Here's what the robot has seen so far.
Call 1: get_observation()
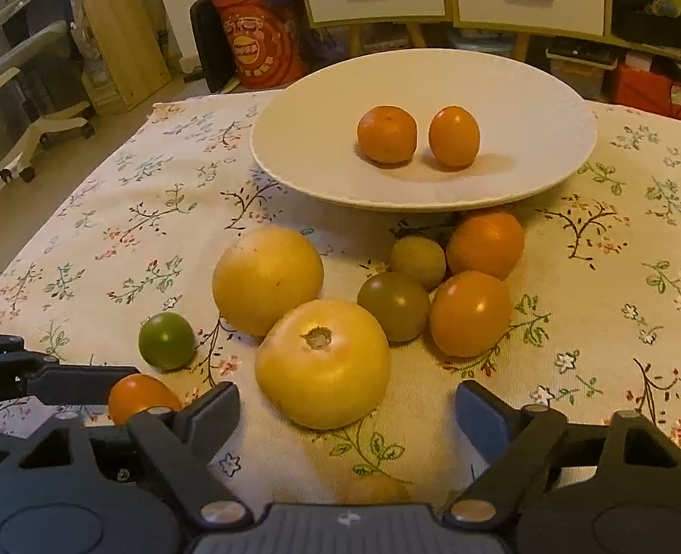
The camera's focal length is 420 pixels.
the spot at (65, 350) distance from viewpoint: 21.4 centimeters
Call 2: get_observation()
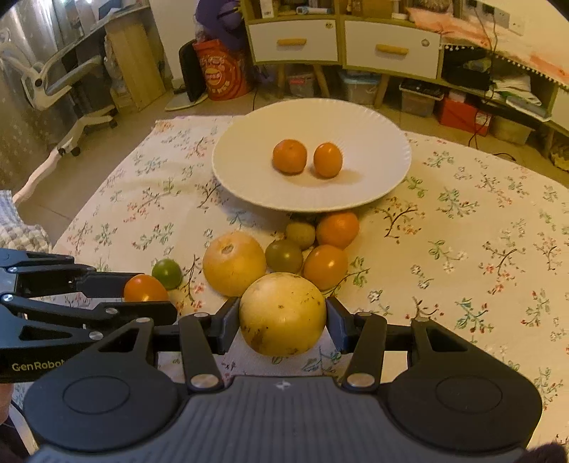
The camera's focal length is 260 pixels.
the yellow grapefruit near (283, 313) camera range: 12.1 centimeters
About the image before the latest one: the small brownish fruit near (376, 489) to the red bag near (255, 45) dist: 133.9 centimeters
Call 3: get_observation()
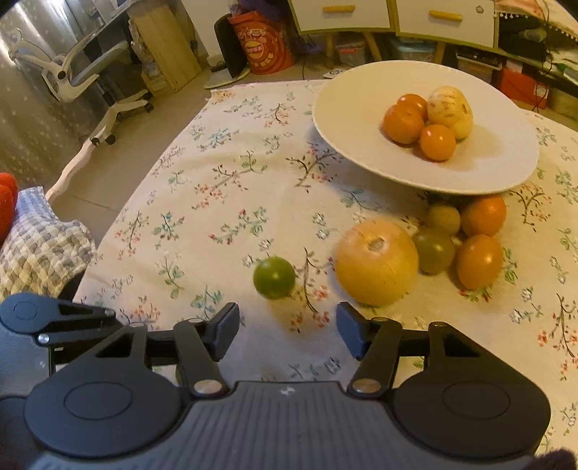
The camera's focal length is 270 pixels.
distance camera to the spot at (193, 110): 115.9 centimeters
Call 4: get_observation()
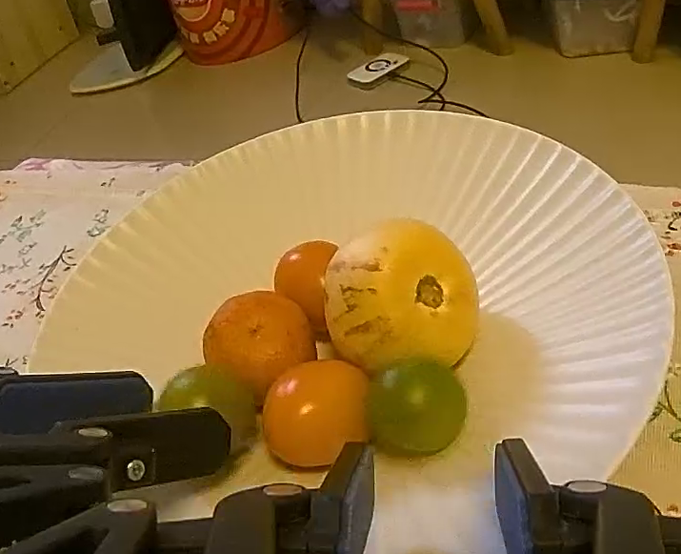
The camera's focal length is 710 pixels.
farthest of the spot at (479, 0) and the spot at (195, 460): The spot at (479, 0)
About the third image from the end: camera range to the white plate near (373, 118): 28.8 centimeters
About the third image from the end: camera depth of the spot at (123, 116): 144.6 centimeters
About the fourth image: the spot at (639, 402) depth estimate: 16.4 centimeters
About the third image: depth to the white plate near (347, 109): 23.0 centimeters
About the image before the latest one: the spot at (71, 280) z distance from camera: 28.4 centimeters
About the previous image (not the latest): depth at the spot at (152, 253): 23.8 centimeters
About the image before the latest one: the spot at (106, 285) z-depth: 23.6 centimeters
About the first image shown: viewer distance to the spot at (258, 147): 23.7 centimeters
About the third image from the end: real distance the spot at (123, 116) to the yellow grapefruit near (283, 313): 194.0 centimeters
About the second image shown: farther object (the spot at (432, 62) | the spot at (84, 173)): The spot at (84, 173)
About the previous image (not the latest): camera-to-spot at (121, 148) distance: 124.6 centimeters
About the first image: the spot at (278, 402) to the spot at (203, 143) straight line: 25.7 centimeters
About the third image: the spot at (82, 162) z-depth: 140.3 centimeters
